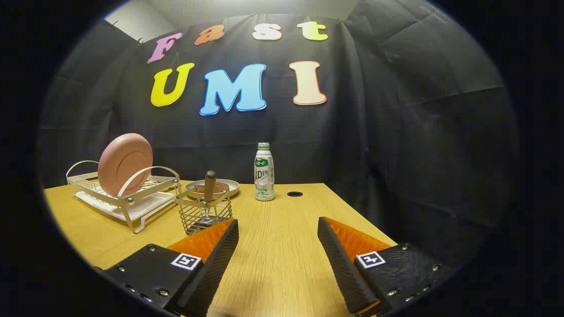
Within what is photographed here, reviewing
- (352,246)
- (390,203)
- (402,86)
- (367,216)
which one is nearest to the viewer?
(352,246)

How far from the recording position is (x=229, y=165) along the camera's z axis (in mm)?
755

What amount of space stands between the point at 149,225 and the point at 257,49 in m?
1.020

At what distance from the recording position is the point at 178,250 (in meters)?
0.075

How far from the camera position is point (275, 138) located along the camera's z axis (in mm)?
749

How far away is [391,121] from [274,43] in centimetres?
79.7

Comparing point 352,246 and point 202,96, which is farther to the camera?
point 202,96

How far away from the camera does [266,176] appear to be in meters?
0.495

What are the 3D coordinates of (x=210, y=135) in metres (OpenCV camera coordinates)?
(-0.351, -0.127, 0.750)

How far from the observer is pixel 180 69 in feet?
2.394

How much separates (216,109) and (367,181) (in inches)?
34.09

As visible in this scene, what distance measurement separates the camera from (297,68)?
0.736 m

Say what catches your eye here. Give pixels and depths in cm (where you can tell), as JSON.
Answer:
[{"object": "white wire dish rack", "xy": [124, 197]}, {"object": "shallow dish", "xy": [215, 188]}, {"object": "pink plate", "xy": [124, 164]}, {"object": "small wire basket", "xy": [203, 212]}, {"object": "green label", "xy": [264, 172], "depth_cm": 49.1}]

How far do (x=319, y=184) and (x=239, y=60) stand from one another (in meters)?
0.857

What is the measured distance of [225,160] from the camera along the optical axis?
29.68 inches

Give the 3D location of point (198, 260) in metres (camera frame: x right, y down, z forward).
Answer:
(-0.045, 0.064, 0.065)

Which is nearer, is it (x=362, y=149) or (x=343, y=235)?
(x=343, y=235)

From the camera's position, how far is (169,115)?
73.7 cm
